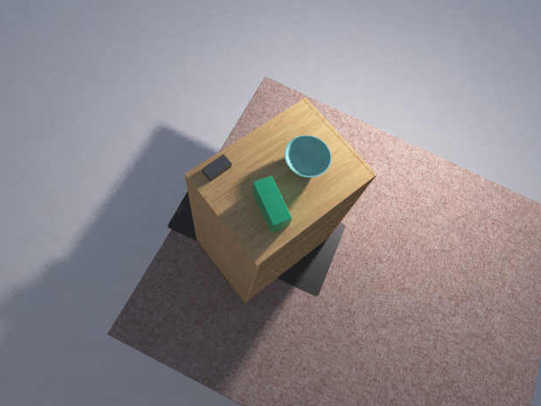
Query: which one is more distant the bowl at (307, 156) or the surface at (3, 157)
Result: The surface at (3, 157) is the more distant one.
Query: which one is more distant the surface at (291, 275) or the block at (216, 168)
Result: The surface at (291, 275) is the more distant one.
Query: which one is more distant the surface at (277, 269) or the box at (271, 203)
Result: The surface at (277, 269) is the more distant one.
Query: which one is more distant the surface at (477, 200) or the surface at (213, 209)
Result: The surface at (477, 200) is the more distant one.
Query: which one is more distant the surface at (359, 107) or the surface at (165, 243)
Result: The surface at (359, 107) is the more distant one.
